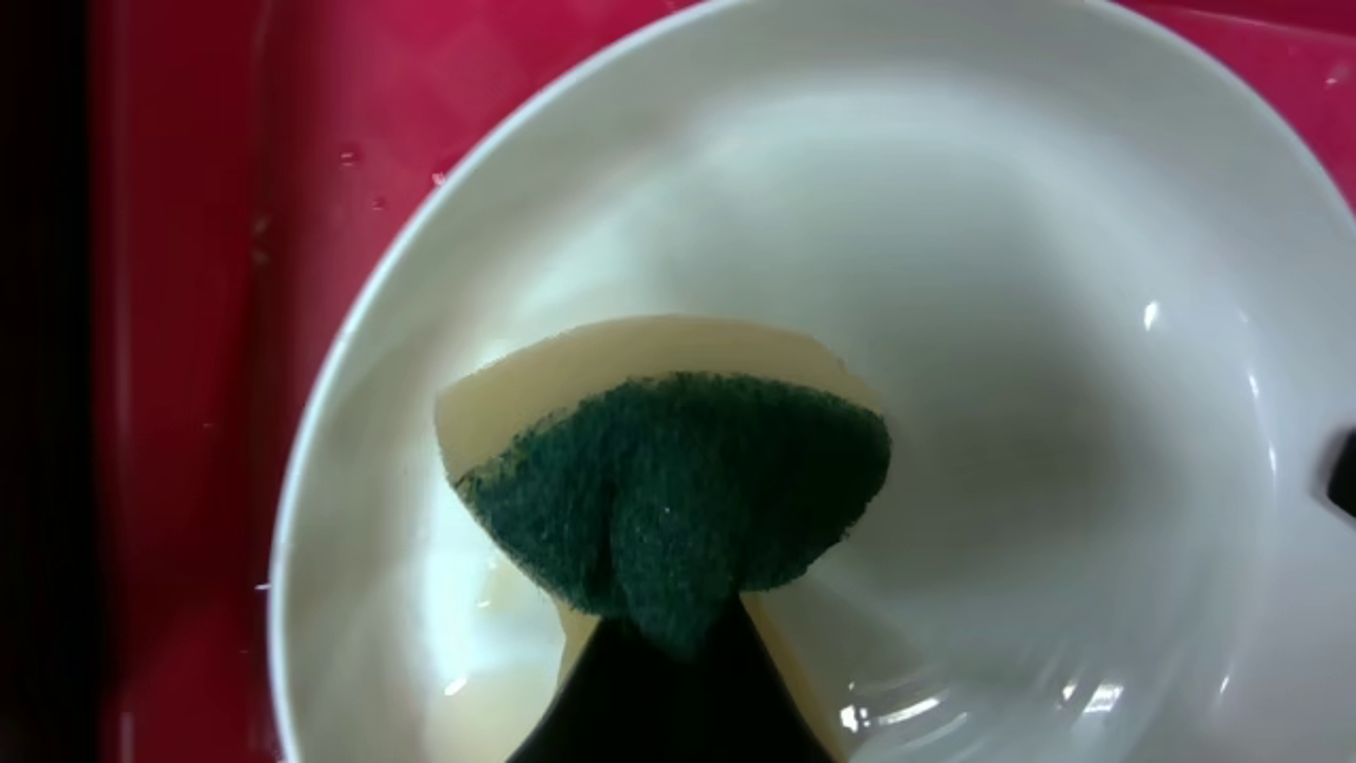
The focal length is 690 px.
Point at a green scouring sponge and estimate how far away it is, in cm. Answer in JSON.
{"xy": [666, 444], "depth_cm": 7.7}
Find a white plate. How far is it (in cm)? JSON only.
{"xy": [977, 187], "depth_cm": 11.9}
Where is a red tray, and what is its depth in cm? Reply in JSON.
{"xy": [293, 113], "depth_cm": 10.2}
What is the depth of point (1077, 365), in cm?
12.8
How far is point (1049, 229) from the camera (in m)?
0.122
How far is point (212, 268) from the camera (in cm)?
9.9
